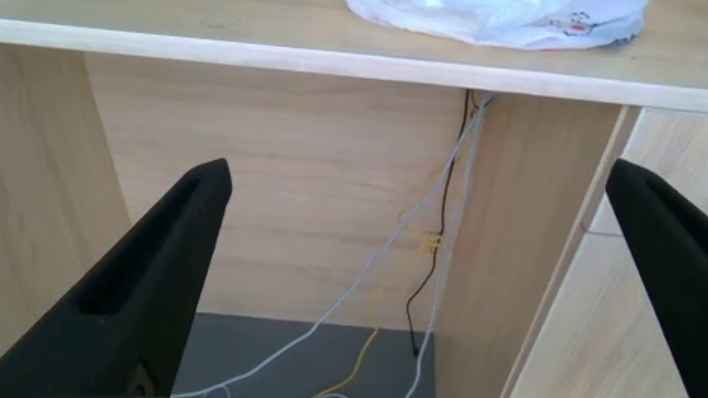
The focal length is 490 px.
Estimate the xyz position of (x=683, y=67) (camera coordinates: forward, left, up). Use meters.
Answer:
(0.392, -0.273, 0.110)

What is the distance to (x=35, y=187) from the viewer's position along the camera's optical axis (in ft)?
2.776

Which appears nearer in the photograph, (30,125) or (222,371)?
(30,125)

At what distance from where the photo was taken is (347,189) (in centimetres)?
103.0

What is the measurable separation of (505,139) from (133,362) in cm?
70.0

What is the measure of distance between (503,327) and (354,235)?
49.7cm

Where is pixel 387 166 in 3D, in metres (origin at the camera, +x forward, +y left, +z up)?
(0.980, -0.064, 0.063)

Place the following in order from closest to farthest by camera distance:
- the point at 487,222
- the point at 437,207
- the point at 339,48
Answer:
the point at 339,48
the point at 487,222
the point at 437,207

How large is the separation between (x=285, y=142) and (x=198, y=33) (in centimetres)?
58.2

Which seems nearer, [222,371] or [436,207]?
[436,207]

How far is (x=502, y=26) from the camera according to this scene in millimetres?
367

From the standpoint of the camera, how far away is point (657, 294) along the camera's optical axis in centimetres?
10.6

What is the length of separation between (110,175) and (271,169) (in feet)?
1.107

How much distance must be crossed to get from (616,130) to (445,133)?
20.37 inches

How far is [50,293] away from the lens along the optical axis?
91.5cm

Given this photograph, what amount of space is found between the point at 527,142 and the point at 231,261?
81.5 centimetres

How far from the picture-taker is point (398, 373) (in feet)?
3.888

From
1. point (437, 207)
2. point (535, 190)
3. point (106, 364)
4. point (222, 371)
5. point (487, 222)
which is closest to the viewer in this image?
point (106, 364)

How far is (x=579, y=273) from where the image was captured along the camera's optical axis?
1.613 feet

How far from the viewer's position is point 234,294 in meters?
1.282

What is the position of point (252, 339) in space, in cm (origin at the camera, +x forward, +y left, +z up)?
(124.4, 25.5, -35.2)

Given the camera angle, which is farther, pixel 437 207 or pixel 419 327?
pixel 419 327

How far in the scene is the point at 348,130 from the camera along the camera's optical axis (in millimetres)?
941
